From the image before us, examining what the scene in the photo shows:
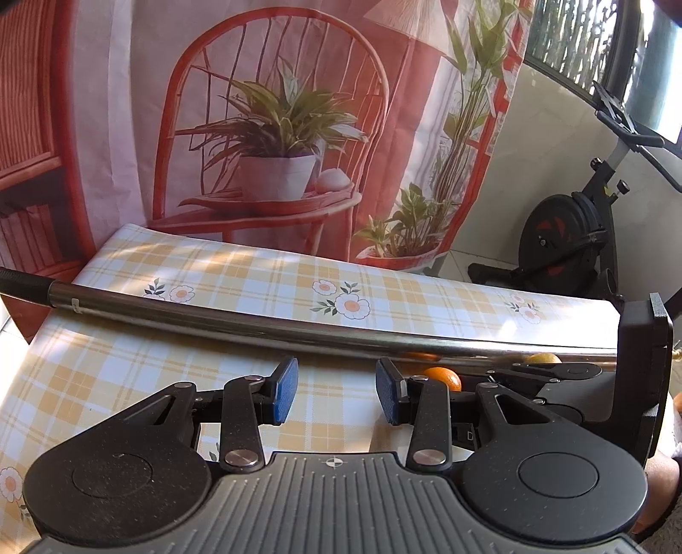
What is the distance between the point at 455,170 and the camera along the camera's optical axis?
2.559ft

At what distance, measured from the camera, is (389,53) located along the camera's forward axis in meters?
0.45

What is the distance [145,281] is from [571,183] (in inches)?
66.21

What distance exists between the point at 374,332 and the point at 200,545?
24.8 cm

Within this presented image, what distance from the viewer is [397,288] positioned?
1.259 ft

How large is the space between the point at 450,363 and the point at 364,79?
475 millimetres

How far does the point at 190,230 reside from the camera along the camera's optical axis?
1.575ft

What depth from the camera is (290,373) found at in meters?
0.13

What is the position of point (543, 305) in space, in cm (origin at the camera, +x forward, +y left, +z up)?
(42.7, -32.9, -2.6)

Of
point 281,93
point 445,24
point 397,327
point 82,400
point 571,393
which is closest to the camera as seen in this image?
point 571,393

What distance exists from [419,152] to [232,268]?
537 mm

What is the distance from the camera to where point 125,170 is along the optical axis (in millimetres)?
351

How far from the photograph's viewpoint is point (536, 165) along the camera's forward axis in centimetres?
116.6

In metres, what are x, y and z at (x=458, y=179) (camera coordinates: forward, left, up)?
(0.815, -0.345, 0.308)

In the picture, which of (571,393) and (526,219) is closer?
(571,393)

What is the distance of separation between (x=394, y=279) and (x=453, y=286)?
9.1 cm

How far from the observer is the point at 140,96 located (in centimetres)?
29.8

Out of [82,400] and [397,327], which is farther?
[397,327]

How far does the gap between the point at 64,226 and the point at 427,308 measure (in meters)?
0.51

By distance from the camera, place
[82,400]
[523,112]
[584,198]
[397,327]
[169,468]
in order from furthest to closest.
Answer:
[523,112] → [584,198] → [397,327] → [82,400] → [169,468]

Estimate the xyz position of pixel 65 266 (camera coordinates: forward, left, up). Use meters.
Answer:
(0.351, 0.404, 0.034)

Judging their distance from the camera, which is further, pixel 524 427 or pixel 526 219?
pixel 526 219

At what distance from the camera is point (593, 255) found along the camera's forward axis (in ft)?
2.84
